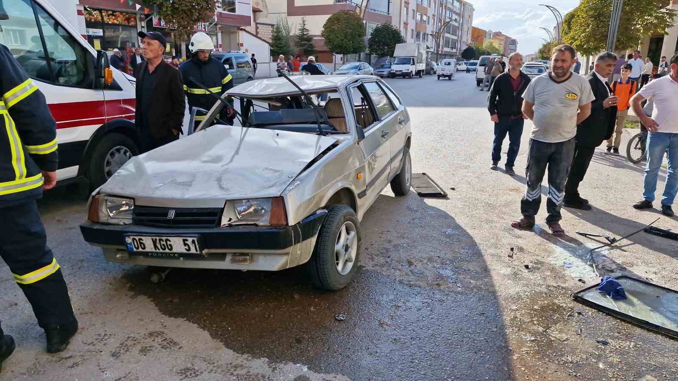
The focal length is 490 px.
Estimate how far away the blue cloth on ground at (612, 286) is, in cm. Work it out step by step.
Opposite edges: (599, 283), (626, 297)
True size: about 22.3 cm
Apparent size = sqrt((626 - 599)^2 + (297 - 283)^2) = 30 px
Distance from the camera = focal length * true size / apparent size = 490 * 22.3 / 30 = 364.2 cm
